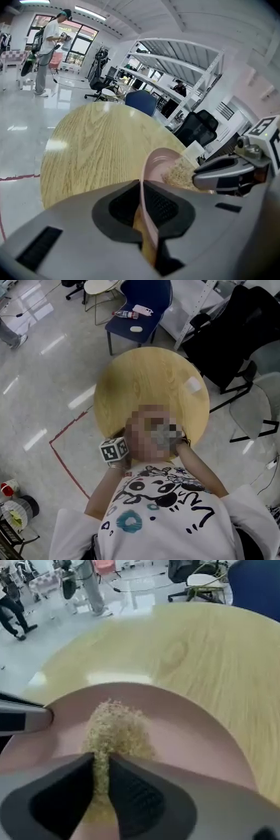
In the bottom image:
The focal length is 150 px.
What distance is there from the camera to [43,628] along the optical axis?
2.147 m

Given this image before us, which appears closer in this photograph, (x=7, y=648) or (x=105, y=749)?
(x=105, y=749)

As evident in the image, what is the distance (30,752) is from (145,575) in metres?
4.254

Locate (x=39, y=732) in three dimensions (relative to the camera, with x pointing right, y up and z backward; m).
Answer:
(-0.117, -0.043, -0.155)

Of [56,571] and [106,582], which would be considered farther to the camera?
[106,582]

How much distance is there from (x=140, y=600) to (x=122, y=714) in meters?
2.596

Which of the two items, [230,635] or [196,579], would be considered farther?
[196,579]

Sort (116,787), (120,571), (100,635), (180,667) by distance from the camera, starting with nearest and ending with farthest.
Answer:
(116,787)
(180,667)
(100,635)
(120,571)

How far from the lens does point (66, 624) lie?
6.805 ft

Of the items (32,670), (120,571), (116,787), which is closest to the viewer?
(116,787)

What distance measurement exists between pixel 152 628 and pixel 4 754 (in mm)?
314

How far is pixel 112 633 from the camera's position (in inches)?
11.29

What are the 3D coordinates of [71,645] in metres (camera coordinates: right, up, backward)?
(-0.140, 0.113, -0.282)

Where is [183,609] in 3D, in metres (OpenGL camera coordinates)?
(0.106, 0.196, -0.308)

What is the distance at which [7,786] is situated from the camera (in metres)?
0.051

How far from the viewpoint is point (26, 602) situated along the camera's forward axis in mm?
3049

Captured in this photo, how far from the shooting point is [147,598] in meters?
2.175

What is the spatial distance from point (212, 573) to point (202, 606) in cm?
178.4

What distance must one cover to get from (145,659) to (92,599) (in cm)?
228.3

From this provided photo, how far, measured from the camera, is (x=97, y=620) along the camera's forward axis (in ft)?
6.531

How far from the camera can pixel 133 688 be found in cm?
16.6

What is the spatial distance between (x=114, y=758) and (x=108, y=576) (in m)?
4.685

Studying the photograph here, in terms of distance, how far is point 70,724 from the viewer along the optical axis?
6.64 inches
